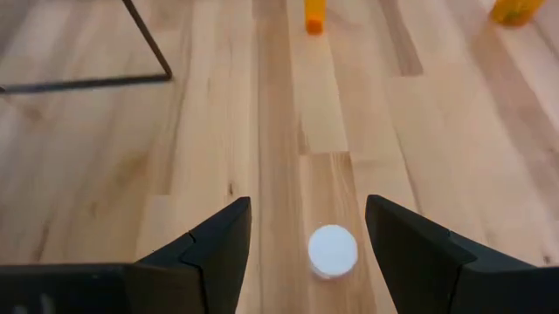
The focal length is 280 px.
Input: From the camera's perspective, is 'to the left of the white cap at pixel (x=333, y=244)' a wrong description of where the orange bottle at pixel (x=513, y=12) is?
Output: yes
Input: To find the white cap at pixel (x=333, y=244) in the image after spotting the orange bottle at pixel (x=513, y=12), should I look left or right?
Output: left
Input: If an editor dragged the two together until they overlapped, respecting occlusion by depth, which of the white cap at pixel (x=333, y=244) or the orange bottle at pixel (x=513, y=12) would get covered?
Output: the orange bottle
